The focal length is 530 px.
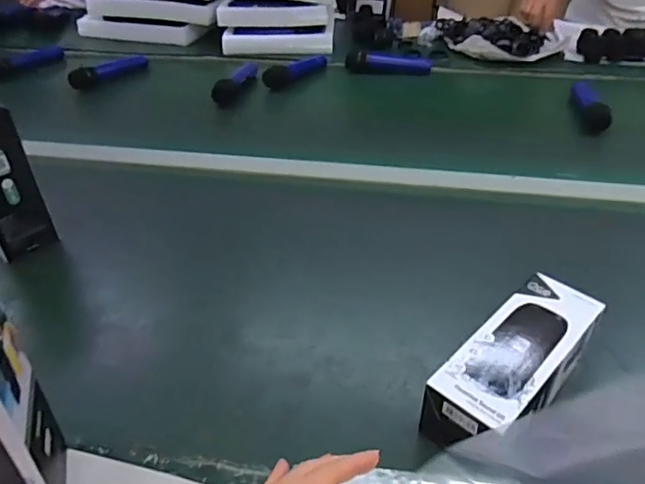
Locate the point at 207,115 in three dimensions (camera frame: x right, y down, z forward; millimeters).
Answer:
(-304, -337, 1403)

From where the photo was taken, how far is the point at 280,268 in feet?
3.362

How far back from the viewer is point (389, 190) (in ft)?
3.335

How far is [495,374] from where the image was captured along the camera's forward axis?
470 mm

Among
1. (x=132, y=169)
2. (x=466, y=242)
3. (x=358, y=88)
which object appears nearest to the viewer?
(x=132, y=169)

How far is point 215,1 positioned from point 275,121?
409mm

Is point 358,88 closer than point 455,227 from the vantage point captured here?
No

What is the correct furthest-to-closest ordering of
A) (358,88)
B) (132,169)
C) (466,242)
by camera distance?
(358,88) > (466,242) > (132,169)

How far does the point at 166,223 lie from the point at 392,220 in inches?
16.52

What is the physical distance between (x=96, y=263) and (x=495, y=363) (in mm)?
618

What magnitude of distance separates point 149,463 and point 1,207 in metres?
0.422

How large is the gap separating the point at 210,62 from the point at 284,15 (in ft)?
0.912

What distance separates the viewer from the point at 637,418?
0.861 m

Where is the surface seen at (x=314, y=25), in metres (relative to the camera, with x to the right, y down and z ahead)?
(-0.021, -0.611, 1.478)

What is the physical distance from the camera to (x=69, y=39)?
1608mm

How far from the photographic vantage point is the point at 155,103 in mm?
1368

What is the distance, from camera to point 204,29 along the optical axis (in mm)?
1466

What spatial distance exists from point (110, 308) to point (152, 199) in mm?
188

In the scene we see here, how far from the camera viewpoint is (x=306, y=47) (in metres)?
1.419

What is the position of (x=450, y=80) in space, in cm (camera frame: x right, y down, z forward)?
(32.6, -41.2, 134.1)

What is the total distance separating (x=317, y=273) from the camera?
1044 mm

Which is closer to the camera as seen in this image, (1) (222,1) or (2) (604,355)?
(2) (604,355)
